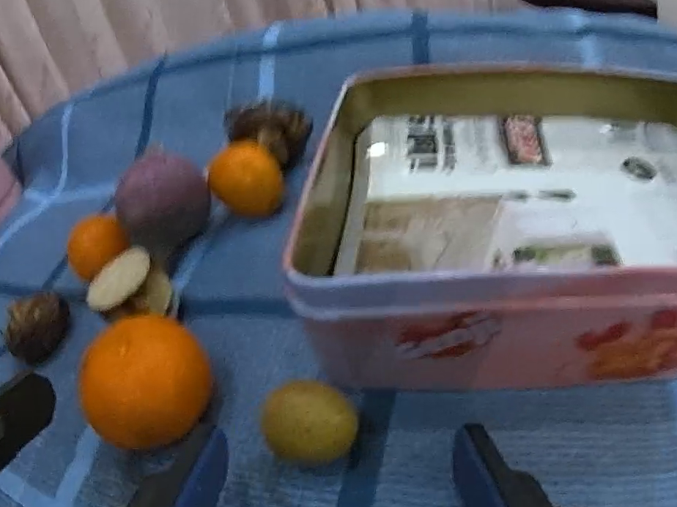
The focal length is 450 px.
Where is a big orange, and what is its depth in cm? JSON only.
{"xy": [145, 380], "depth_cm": 12.6}
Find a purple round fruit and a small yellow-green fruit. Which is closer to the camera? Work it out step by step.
Purple round fruit: at (163, 200), depth ≈ 18.7 cm
Small yellow-green fruit: at (309, 420), depth ≈ 11.7 cm
Comparison: 11.7 < 18.7
Closer: small yellow-green fruit
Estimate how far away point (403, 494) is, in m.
0.117
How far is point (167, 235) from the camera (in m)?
0.198
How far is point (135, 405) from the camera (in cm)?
12.4
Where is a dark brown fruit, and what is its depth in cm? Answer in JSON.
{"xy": [36, 325], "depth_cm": 17.8}
